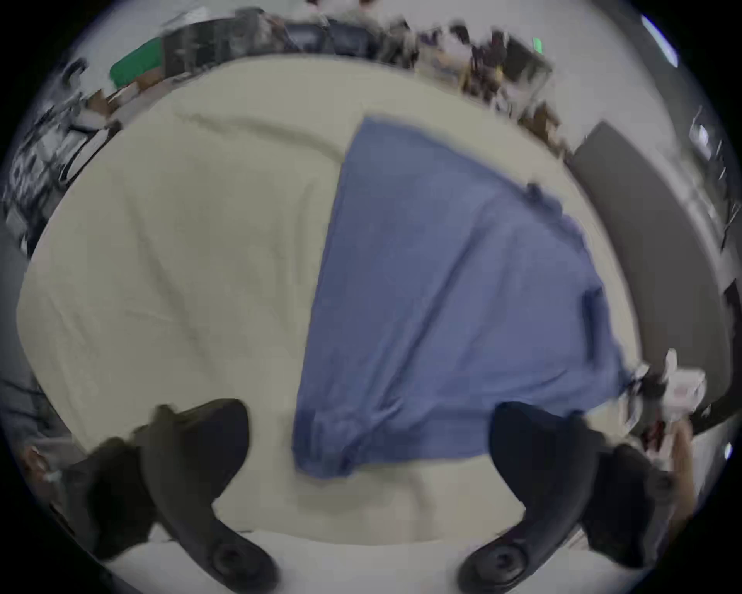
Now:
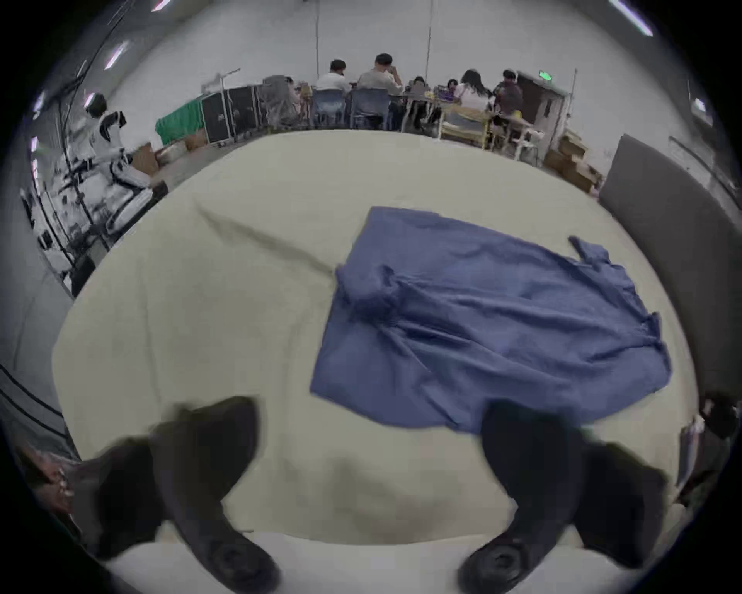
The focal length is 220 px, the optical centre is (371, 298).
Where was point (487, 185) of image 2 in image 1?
[460, 121]
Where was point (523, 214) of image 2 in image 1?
[490, 149]
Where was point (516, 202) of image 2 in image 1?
[485, 140]
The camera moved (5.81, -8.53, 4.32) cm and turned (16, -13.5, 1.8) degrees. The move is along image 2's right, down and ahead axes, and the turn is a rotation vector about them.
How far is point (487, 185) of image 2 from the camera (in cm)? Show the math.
Same point in image 1: (460, 121)
Lens distortion: too large to triangulate
Depth ≈ 48.8 cm
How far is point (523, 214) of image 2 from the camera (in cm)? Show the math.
Same point in image 1: (490, 149)
Lens distortion: too large to triangulate
Depth ≈ 39.8 cm
